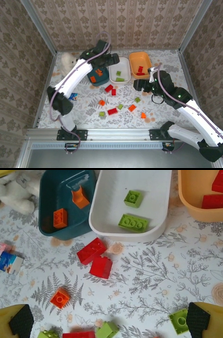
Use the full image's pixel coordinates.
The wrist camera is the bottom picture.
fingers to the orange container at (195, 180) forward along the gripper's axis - 33.9cm
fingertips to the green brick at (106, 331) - 26.5cm
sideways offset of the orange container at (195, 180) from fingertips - 19.1cm right
